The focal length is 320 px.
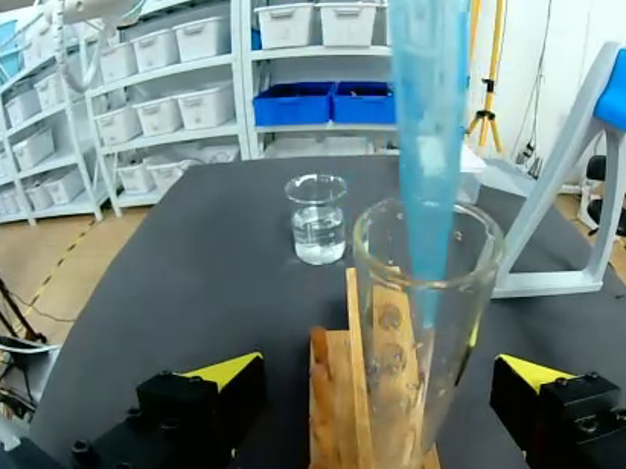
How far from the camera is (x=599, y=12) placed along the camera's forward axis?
1296 mm

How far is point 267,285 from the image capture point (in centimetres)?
34.0

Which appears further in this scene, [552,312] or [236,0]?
[236,0]

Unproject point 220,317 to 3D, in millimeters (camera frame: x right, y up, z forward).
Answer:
(-96, -81, 307)

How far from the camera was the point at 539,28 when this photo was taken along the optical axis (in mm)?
1534

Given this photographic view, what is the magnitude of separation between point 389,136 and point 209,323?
2017 millimetres

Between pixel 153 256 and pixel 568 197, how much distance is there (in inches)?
108.34

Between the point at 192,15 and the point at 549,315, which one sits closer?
the point at 549,315

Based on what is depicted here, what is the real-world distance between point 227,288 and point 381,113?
4.835ft

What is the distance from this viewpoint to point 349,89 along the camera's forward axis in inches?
77.66

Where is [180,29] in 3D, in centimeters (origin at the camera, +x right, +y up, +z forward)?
(-81.9, 113.8, 144.7)

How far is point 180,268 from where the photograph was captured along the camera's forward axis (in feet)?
1.231

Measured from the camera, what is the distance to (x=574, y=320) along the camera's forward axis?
24.0 cm

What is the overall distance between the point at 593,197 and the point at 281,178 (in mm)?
2067

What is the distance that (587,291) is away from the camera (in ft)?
0.875

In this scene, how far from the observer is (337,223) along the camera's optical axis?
338mm

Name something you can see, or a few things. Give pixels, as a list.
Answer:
- test tube (413, 349)
